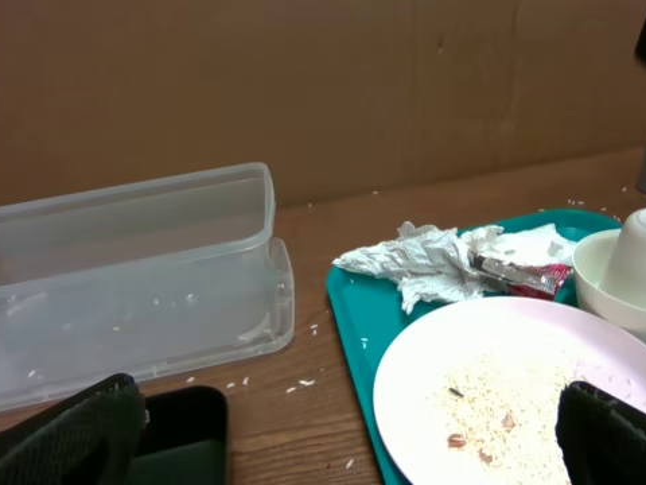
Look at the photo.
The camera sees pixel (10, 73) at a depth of 51 centimetres.
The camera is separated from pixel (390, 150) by 60 centimetres.
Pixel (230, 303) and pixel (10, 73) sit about 40 centimetres from each other.
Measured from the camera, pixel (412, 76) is 55 centimetres away.
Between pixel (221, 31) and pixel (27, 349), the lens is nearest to pixel (27, 349).
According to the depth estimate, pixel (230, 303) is 35 centimetres from the camera.
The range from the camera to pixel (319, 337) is 37 centimetres.
